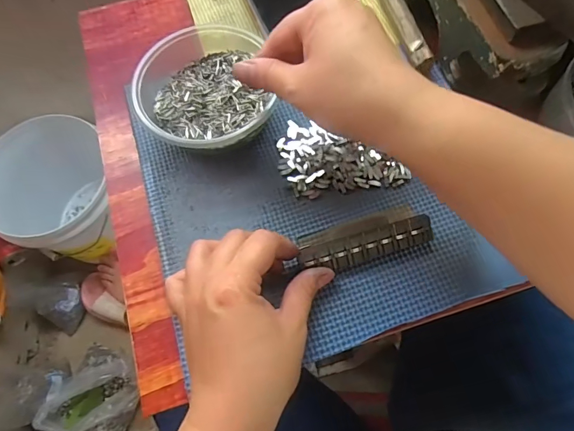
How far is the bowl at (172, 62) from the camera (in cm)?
33.5
